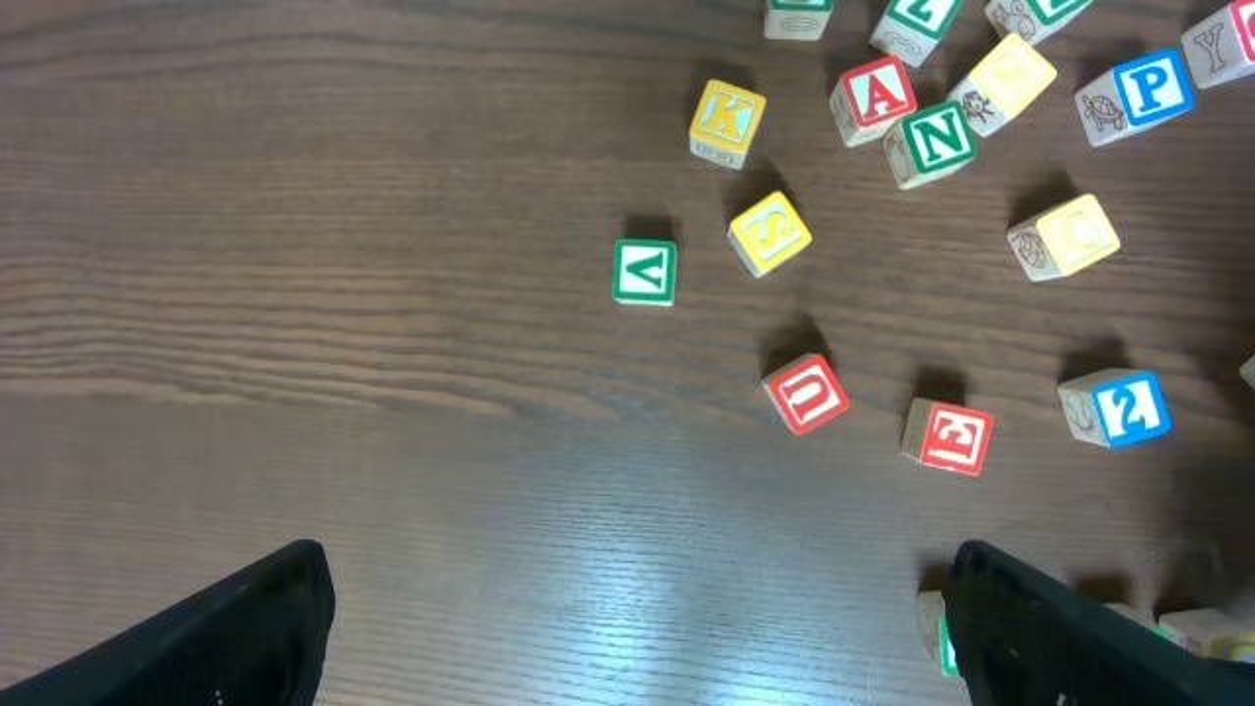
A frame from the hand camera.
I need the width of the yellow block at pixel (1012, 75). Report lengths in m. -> Approximately 0.030 m.
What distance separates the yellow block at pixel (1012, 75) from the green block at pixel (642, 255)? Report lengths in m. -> They're about 0.196 m apart.
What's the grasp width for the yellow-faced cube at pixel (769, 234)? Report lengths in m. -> Best guess: 0.033 m.
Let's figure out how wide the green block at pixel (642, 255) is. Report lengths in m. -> Somewhere near 0.030 m.
